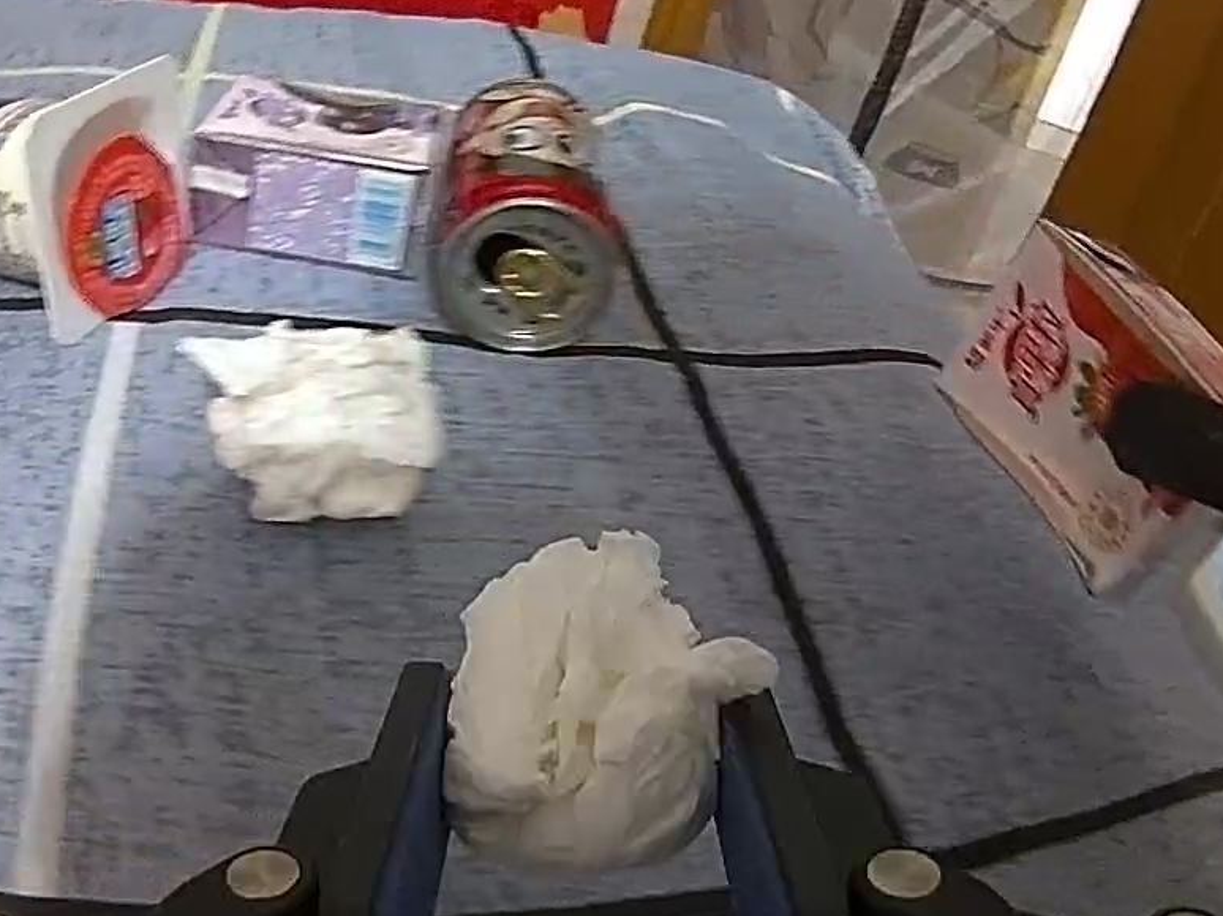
Measured across, the tissue seen at (585,738) comes to 3.0 centimetres.
When the tissue seen at (585,738) and the red-white carton are compared by camera distance, the farther is the red-white carton.
